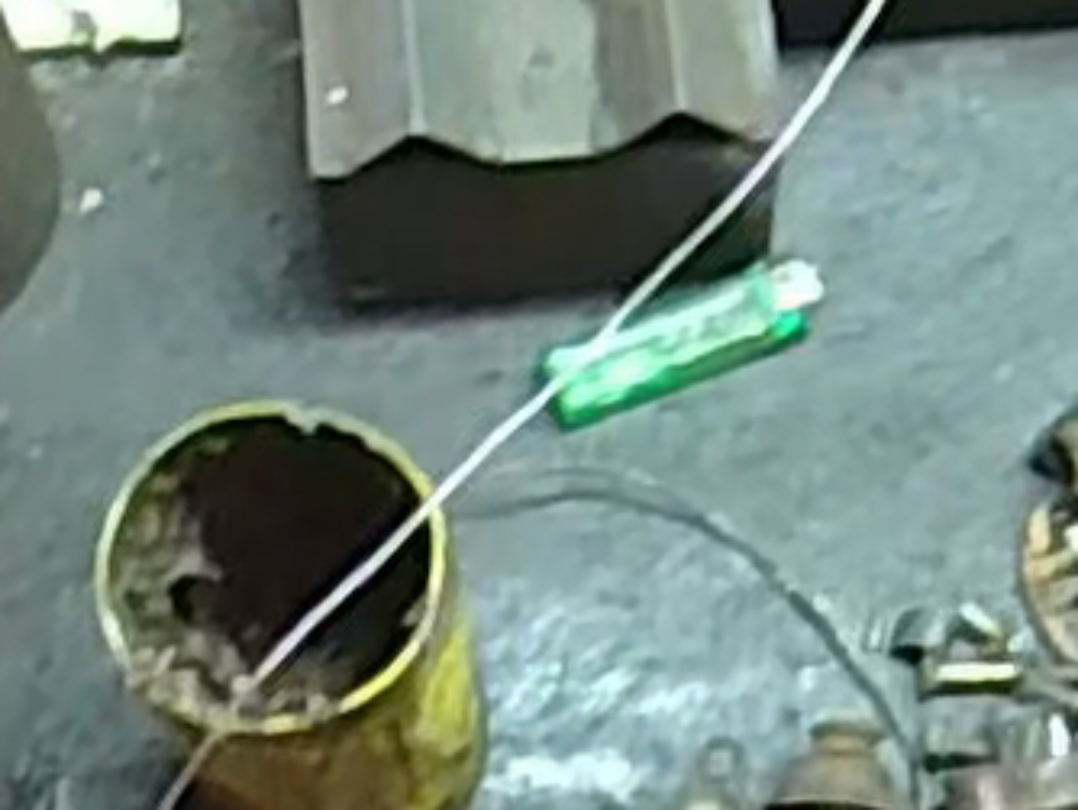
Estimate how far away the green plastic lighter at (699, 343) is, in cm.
63.5
